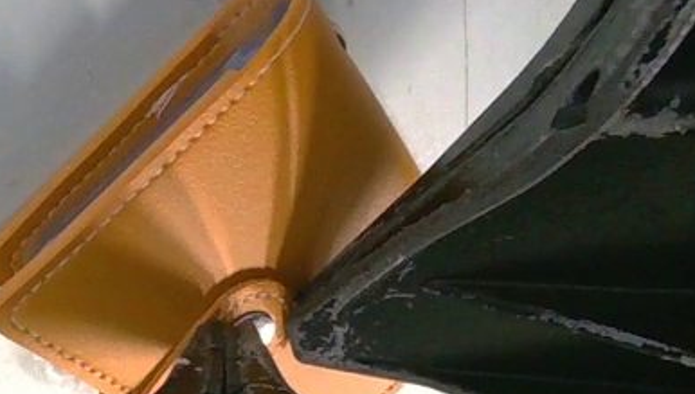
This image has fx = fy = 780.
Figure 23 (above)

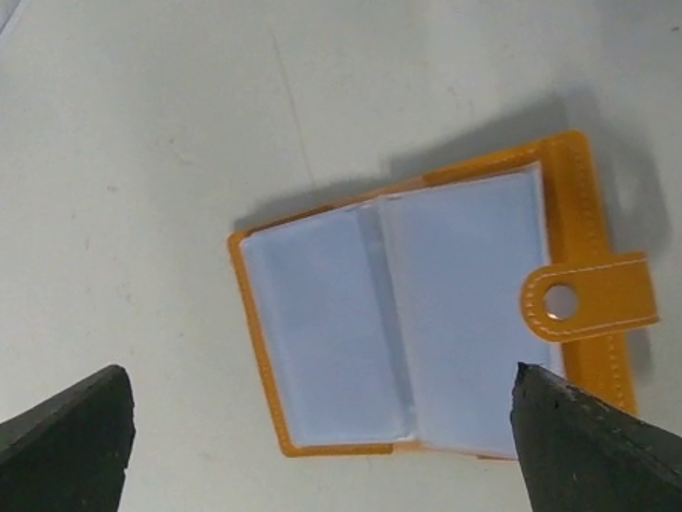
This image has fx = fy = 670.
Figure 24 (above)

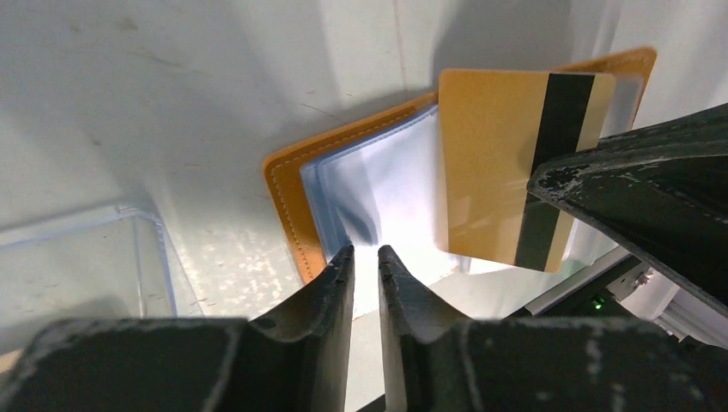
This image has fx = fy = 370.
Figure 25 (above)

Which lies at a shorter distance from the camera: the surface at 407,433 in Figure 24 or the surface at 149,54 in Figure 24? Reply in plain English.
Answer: Pretty sure it's the surface at 407,433 in Figure 24.
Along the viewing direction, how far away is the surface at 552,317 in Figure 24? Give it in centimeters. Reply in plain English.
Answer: 18.2 cm.
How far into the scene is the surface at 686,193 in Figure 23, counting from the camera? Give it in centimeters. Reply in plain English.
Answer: It's about 11.0 cm away.
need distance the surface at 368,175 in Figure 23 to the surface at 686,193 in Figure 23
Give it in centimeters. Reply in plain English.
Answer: Around 6.1 cm.
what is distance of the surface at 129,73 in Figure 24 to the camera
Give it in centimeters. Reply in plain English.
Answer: Looks like 32.5 cm.
